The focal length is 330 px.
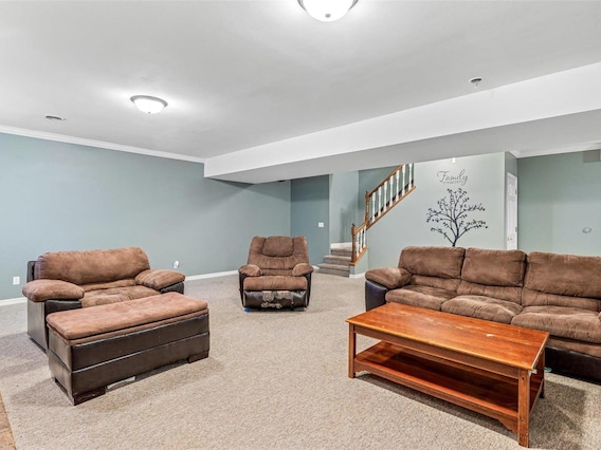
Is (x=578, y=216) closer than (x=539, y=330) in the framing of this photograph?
No

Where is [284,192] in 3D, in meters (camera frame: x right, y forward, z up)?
(-0.43, 8.64, 0.86)

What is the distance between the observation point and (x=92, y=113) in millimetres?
4046

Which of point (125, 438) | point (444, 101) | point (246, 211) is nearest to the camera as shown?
point (125, 438)

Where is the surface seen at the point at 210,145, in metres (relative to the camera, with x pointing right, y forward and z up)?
(-1.57, 5.69, 1.39)

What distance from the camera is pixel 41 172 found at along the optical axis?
5001mm

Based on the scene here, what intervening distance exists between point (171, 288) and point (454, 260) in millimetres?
3277

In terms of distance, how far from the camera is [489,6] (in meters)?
2.01

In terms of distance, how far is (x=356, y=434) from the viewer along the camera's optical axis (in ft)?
6.14

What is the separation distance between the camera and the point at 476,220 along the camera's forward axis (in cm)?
589

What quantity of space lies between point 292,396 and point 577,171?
731 cm

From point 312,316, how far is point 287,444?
7.81 feet

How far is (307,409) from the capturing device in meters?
2.13

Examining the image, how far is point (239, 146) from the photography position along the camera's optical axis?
5745mm

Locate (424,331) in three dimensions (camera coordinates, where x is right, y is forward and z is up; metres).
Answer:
(0.90, 2.34, -0.77)

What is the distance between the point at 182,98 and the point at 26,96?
1634 millimetres

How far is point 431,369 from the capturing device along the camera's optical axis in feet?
7.86

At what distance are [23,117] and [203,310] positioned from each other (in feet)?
12.1

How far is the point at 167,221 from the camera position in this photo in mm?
6390

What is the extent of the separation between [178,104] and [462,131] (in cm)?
314

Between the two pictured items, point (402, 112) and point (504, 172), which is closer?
point (402, 112)

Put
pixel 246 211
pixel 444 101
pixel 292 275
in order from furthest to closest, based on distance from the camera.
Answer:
pixel 246 211, pixel 292 275, pixel 444 101

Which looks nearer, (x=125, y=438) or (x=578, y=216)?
(x=125, y=438)
